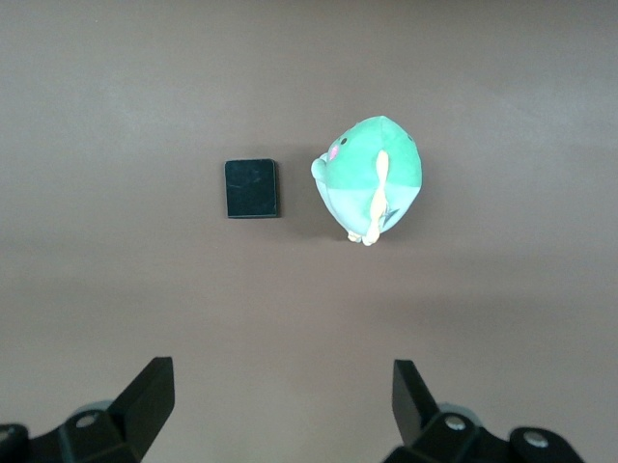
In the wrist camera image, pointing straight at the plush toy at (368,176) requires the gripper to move up.
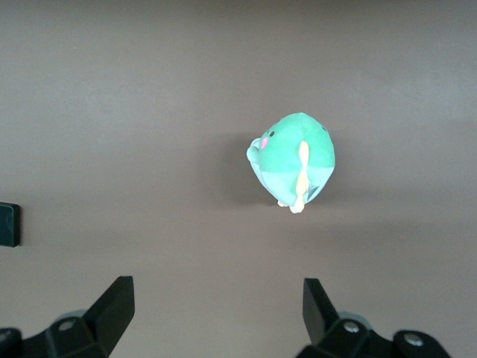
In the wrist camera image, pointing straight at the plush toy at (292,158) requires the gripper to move up.
